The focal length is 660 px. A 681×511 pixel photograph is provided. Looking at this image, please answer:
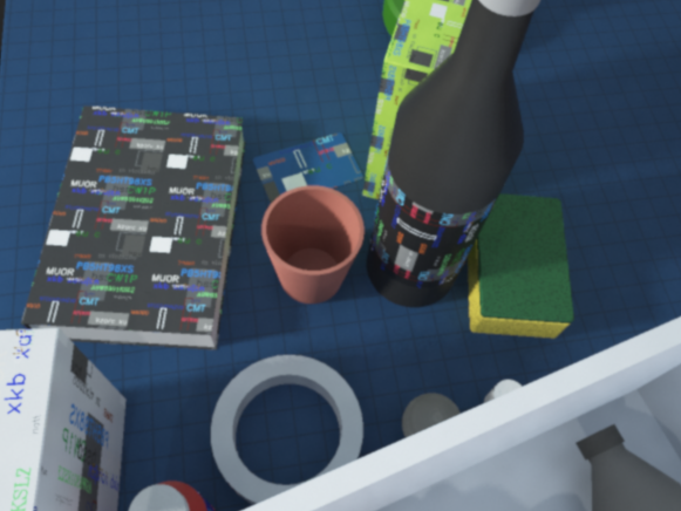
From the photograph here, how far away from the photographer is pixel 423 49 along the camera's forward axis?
432 millimetres

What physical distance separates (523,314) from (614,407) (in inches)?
4.05

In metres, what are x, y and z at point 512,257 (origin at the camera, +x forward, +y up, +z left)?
(0.510, -0.001, -0.135)

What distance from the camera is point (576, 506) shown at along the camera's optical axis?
0.464 meters

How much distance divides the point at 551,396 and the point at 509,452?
222mm

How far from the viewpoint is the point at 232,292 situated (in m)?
0.527

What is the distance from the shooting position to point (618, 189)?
0.593 meters

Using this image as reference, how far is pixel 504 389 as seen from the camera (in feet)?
1.549

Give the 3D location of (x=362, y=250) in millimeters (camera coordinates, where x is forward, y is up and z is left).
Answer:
(550, 4, -19)

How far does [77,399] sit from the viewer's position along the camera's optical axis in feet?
1.234

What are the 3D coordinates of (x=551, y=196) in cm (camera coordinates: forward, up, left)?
(58.5, 5.3, -19.0)

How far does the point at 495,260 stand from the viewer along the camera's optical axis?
0.508 meters

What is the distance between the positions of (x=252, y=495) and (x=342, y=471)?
202 mm

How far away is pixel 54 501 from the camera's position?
33.4cm

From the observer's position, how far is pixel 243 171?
1.898ft

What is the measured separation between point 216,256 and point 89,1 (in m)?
0.336
